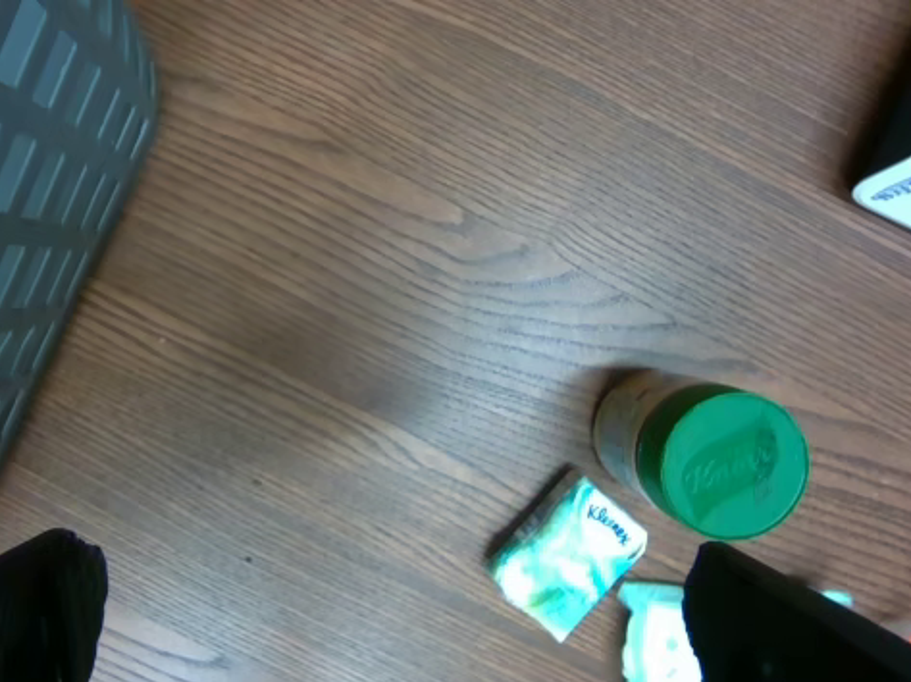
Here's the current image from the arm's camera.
(1) How long is a straight line from the fingertips to the jar in m? Number only.
Solution: 0.216
